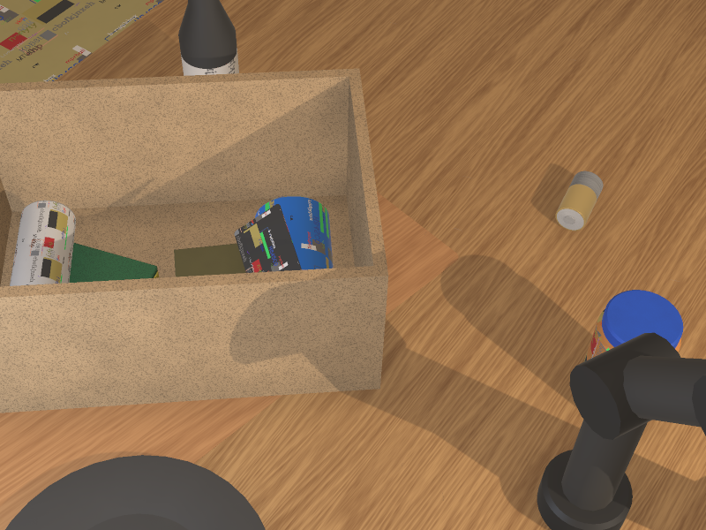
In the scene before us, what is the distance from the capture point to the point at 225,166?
1.099 meters

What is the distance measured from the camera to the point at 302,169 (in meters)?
1.112

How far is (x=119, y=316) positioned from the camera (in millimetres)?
874

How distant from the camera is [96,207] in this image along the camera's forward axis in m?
1.129

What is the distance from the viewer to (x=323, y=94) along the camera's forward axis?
3.392 feet

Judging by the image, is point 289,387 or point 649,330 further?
point 289,387

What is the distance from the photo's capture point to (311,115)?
3.458 feet

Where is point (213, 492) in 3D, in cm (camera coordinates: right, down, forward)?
(-12.1, 19.6, 90.9)

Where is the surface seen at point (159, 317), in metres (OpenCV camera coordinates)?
(-0.162, 0.044, 0.879)

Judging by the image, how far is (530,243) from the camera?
3.654 feet

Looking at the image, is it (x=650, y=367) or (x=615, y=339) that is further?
(x=615, y=339)

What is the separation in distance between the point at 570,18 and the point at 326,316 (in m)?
0.660

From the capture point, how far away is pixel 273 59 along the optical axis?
129.5 centimetres

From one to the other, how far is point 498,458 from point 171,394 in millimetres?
304

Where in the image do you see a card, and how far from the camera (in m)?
[267, 244], 0.956 m

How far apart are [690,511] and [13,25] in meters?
1.884

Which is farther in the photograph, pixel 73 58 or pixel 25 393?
pixel 73 58

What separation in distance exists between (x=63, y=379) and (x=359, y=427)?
27.0 cm
